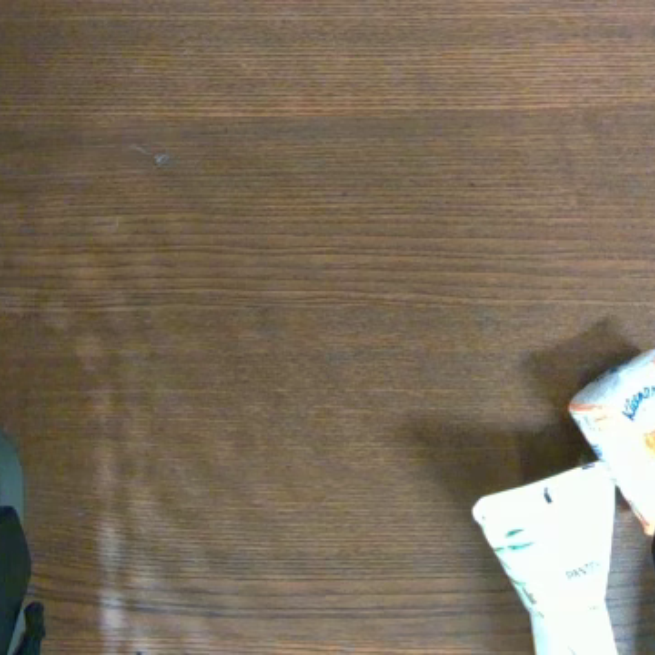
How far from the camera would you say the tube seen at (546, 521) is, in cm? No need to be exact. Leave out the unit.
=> 27
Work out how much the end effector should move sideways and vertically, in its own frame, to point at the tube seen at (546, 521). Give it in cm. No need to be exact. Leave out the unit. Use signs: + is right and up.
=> (+10, -12)
